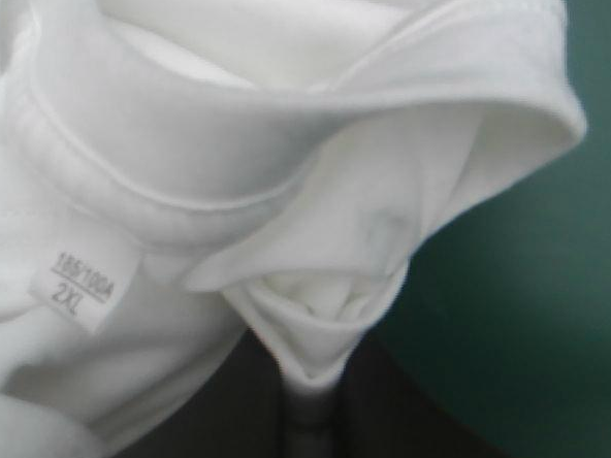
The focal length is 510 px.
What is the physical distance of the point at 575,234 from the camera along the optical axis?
0.359 ft

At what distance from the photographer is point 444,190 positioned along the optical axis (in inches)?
4.35

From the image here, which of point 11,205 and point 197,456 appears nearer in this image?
point 197,456

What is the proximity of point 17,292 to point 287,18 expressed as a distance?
0.095 metres

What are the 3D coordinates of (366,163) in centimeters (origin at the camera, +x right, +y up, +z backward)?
(1.3, 1.4, -10.5)

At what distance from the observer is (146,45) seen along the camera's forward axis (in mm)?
122

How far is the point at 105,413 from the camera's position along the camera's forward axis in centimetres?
13.5

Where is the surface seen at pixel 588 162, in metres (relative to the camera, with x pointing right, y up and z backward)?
(0.059, 0.014, -0.107)

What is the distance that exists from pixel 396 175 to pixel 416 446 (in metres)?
0.055

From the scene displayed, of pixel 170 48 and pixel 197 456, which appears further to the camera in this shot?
pixel 170 48

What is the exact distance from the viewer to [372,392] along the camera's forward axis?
82mm

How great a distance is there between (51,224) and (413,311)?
0.296 feet

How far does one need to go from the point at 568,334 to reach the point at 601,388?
13 millimetres

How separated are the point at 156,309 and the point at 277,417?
0.183ft

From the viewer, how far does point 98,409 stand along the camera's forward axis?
0.439 ft

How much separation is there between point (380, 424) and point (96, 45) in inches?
3.98

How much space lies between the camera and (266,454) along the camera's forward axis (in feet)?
0.215

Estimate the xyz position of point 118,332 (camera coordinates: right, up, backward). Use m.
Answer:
(-0.045, -0.025, -0.125)

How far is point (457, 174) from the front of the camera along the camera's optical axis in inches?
4.36

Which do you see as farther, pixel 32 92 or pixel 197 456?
pixel 32 92

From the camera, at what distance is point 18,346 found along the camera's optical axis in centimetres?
13.0
